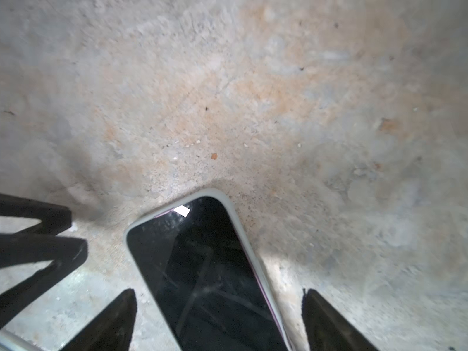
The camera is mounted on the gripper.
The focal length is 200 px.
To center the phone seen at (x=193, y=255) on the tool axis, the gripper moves 0.012 m to the left and 0.002 m up.
